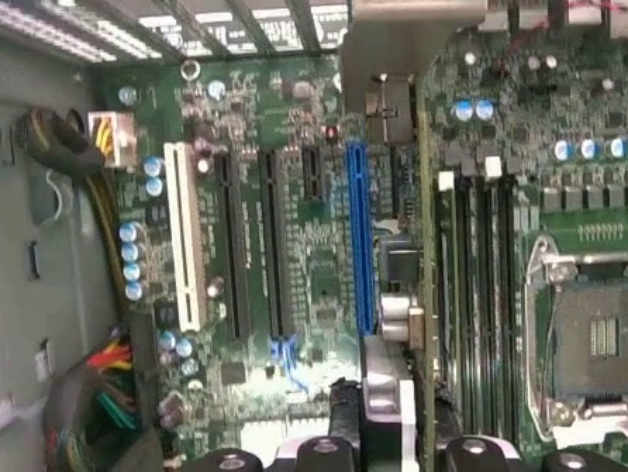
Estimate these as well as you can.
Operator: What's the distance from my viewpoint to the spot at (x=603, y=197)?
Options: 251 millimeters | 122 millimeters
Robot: 251 millimeters
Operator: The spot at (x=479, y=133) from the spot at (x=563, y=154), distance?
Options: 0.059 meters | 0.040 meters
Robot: 0.040 meters
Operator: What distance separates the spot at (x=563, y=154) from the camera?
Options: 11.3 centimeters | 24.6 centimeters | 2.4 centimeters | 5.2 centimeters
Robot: 24.6 centimeters
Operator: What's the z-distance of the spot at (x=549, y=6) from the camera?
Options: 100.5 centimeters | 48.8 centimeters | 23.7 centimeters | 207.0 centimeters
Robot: 23.7 centimeters
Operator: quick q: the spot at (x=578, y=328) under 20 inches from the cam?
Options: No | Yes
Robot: Yes
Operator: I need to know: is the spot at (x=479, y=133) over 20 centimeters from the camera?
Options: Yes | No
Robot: Yes
